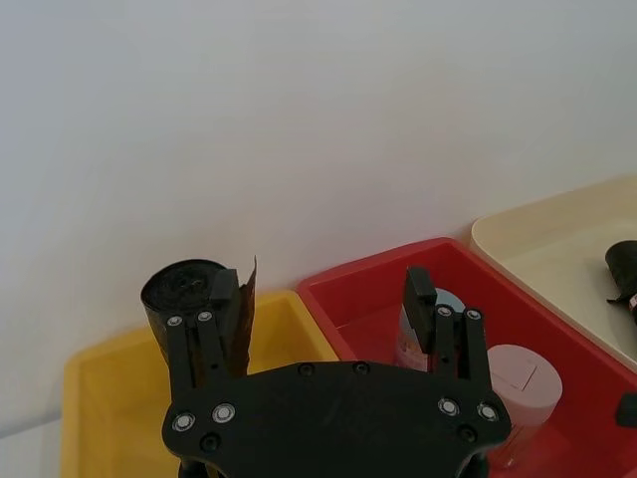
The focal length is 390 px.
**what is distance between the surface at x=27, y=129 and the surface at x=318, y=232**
Just about 221 mm.

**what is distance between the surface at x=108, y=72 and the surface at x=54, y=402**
Just about 280 mm.

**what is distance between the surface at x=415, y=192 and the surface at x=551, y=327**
Just about 170 mm.

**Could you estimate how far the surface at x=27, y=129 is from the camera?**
Around 226 mm.

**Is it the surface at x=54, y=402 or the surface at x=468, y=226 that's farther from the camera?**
The surface at x=468, y=226 is further.

